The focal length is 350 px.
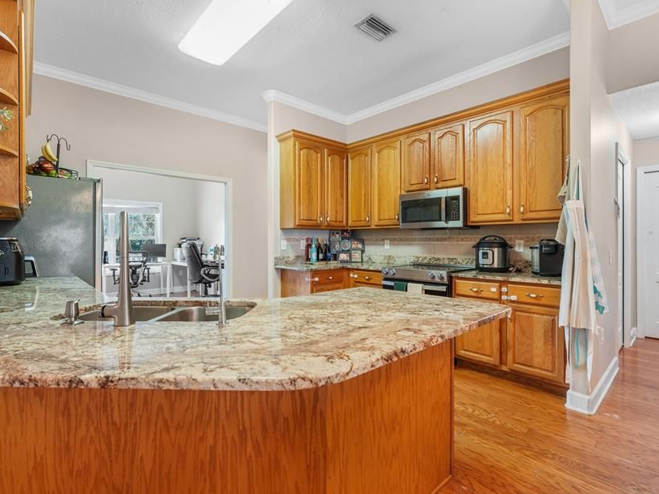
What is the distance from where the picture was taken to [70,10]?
8.21 ft

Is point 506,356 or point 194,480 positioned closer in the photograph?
point 194,480

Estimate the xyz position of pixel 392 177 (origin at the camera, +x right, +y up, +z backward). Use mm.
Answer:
(723, 799, -4026)

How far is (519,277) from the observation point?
8.88 feet

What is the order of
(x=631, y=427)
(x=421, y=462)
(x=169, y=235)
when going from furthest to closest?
(x=169, y=235), (x=631, y=427), (x=421, y=462)

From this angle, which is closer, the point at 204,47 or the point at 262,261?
the point at 204,47

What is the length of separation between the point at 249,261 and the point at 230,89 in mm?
2155

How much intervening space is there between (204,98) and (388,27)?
2.33 m

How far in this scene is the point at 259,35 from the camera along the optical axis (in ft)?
9.23

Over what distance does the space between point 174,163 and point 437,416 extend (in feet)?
12.8

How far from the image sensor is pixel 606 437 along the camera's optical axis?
6.57 feet

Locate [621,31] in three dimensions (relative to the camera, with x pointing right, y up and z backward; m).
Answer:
(2.16, 1.59, -2.54)

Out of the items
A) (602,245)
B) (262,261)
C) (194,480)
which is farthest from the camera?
(262,261)

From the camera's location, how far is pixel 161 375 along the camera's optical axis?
28.6 inches

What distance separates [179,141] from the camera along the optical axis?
420 cm

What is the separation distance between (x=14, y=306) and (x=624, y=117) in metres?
4.97

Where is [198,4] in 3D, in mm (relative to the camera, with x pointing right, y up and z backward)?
(-922, 1709, -2458)

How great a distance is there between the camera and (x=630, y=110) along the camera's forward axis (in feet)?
10.9

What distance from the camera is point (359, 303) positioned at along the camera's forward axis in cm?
153

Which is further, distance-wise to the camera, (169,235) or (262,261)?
(169,235)

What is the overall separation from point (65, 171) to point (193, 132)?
60.4 inches

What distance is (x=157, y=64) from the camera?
3261 millimetres

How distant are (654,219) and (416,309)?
4.24 metres
